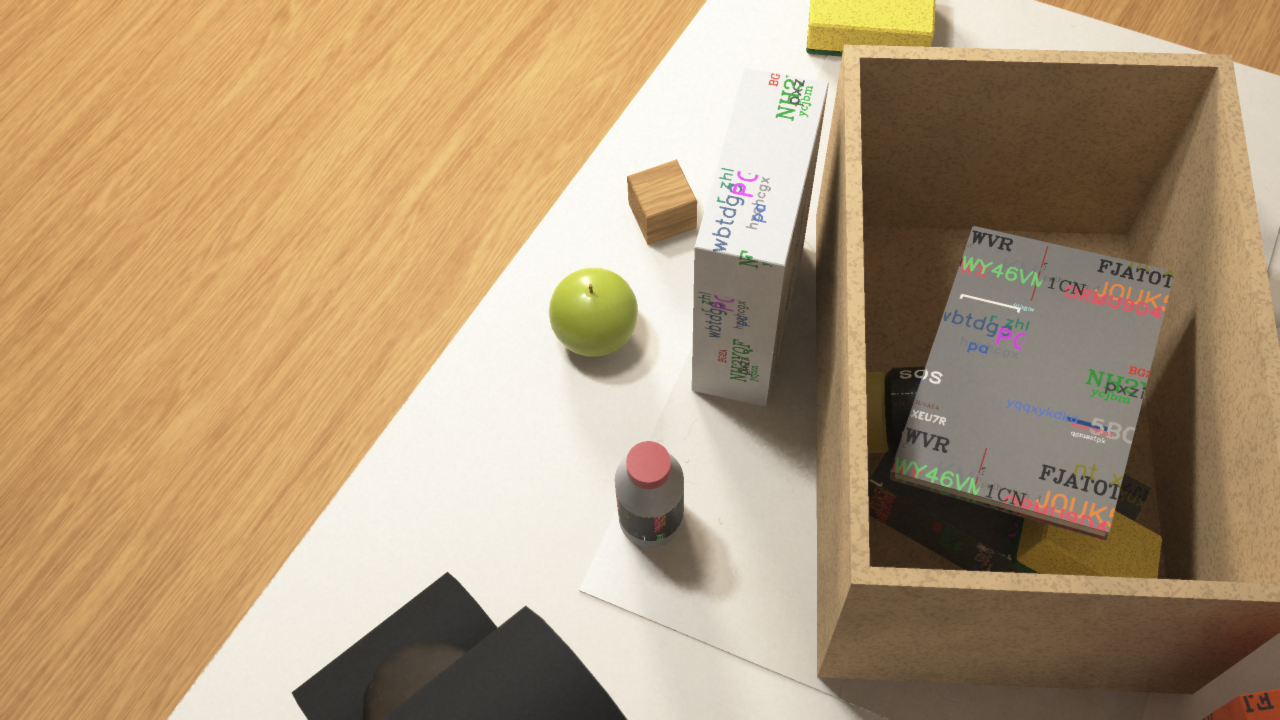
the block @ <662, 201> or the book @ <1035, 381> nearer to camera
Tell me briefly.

I'd say the book.

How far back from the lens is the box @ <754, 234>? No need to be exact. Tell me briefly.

Maybe 91 cm.

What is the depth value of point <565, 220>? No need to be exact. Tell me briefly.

Somewhere near 118 cm.

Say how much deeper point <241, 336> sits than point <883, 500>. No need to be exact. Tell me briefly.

By about 90 cm.

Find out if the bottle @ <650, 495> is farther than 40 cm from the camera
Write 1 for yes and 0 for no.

1

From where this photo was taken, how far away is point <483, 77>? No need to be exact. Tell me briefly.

Depth: 209 cm.

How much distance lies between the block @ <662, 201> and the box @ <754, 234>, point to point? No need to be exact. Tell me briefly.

23 cm

